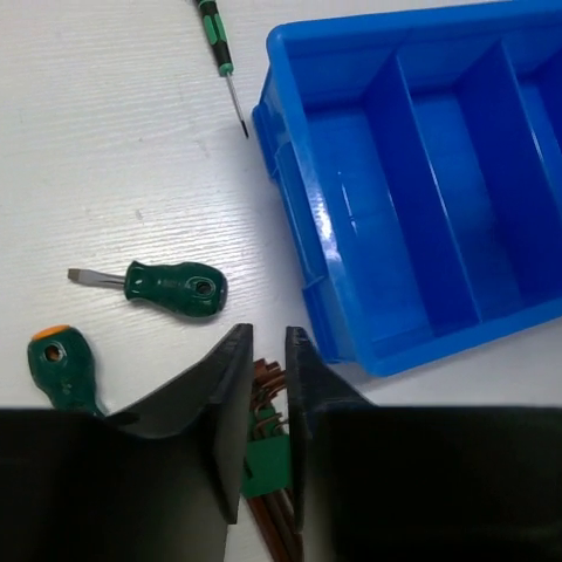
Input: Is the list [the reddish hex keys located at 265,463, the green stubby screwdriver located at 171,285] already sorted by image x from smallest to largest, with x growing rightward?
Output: no
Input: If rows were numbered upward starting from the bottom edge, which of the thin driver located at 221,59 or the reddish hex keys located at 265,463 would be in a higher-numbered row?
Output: the thin driver
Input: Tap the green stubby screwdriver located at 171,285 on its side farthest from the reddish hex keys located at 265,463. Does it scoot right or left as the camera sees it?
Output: right
